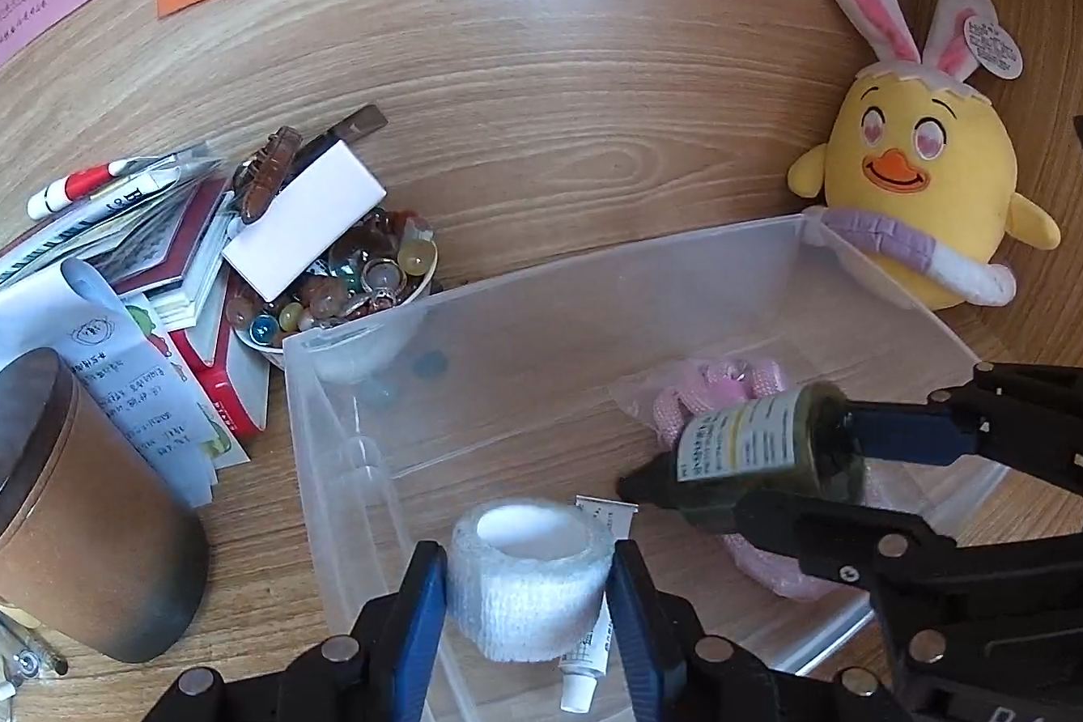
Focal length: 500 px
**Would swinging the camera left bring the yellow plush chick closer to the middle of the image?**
No.

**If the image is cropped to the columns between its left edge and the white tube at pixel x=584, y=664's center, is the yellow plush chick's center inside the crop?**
No.

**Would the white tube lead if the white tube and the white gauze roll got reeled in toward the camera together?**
No.

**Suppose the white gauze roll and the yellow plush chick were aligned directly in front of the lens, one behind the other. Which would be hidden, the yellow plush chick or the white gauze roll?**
The yellow plush chick.

